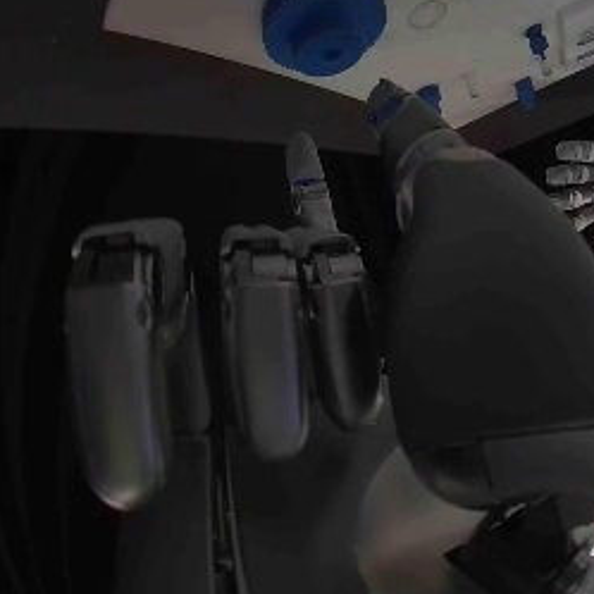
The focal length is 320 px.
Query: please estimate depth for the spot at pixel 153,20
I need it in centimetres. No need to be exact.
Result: 11 cm.
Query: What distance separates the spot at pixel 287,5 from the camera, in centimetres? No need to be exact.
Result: 11 cm.
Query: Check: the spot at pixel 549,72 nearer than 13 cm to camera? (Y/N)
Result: N.
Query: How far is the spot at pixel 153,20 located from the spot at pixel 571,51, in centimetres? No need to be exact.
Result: 30 cm.
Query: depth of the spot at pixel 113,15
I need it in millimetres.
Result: 103 mm.
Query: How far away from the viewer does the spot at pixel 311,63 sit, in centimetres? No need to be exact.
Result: 13 cm.
